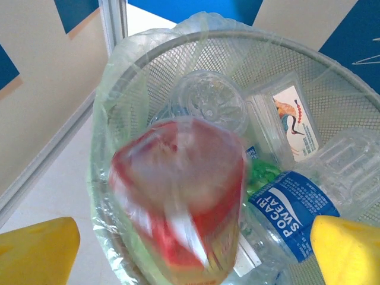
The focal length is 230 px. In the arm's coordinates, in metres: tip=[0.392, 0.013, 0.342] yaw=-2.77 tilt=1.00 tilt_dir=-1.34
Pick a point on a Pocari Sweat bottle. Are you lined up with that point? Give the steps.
Pocari Sweat bottle: at (290, 220)
Going straight down, the gripper lands at: (184, 238)
Error right in the picture ~ 0.089 m
Error up in the picture ~ 0.020 m
Picture right, in the arm's axes = (cos(yaw), sin(yaw)) = (cos(-2.77), sin(-2.77)) = (-0.932, -0.363)
Picture up, in the arm's axes = (-sin(yaw), cos(yaw)) = (0.363, -0.932)
Move = error right * picture right + error up * picture up = 0.089 * (-0.932, -0.363) + 0.020 * (0.363, -0.932) = (-0.076, -0.051) m
Goal = tip + move = (0.392, 0.013) + (-0.076, -0.051) = (0.316, -0.038) m
Distance to move = sqrt((-0.076)**2 + (-0.051)**2) = 0.092 m
Lined up (within 0.02 m)? 0.092 >= 0.02, so no
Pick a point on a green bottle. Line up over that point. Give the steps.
Green bottle: at (261, 172)
Going straight down, the gripper lands at: (184, 238)
Error right in the picture ~ 0.098 m
Error up in the picture ~ 0.081 m
Picture right, in the arm's axes = (cos(yaw), sin(yaw)) = (cos(-2.77), sin(-2.77)) = (-0.932, -0.363)
Picture up, in the arm's axes = (-sin(yaw), cos(yaw)) = (0.363, -0.932)
Move = error right * picture right + error up * picture up = 0.098 * (-0.932, -0.363) + 0.081 * (0.363, -0.932) = (-0.062, -0.111) m
Goal = tip + move = (0.392, 0.013) + (-0.062, -0.111) = (0.330, -0.098) m
Distance to move = sqrt((-0.062)**2 + (-0.111)**2) = 0.127 m
Lined up to begin with (within 0.02 m)? 0.127 >= 0.02, so no
